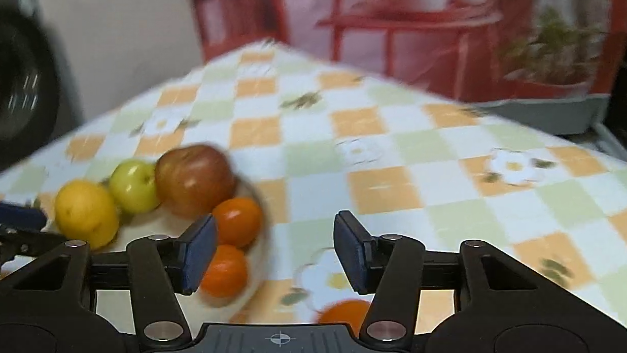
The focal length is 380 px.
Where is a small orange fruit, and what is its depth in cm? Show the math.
Location: (238, 217)
Endpoints: (233, 197), (244, 246)
Apparent size = sqrt((244 - 233)**2 + (246 - 197)**2) = 50 px
Physical size ~ 3.6 cm
Distance from the camera = focal length * physical size / apparent size = 380 * 3.6 / 50 = 27.4 cm
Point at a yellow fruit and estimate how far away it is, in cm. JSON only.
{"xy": [85, 215], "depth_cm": 25.5}
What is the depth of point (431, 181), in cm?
31.0
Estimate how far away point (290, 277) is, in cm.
25.1
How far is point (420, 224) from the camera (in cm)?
27.2
